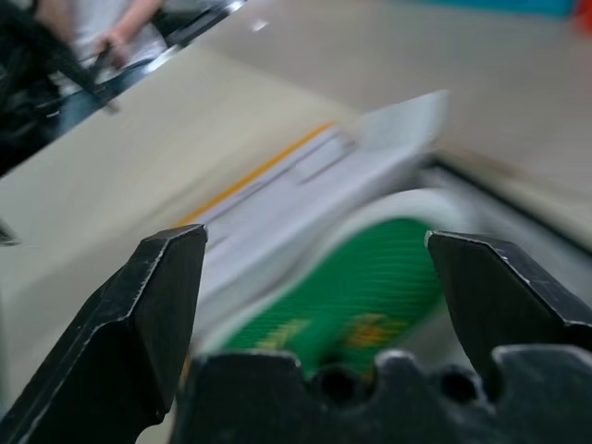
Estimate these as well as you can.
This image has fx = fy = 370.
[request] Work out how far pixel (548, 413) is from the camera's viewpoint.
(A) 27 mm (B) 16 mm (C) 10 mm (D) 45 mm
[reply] (D) 45 mm
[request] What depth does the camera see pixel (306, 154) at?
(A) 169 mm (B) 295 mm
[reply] (B) 295 mm
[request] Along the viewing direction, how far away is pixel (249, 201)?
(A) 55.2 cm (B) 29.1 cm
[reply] (B) 29.1 cm
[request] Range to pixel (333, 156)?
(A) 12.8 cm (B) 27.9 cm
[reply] (B) 27.9 cm
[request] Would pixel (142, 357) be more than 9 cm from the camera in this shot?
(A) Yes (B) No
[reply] (B) No
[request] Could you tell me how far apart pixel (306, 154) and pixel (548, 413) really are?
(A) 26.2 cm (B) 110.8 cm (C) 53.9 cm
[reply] (A) 26.2 cm
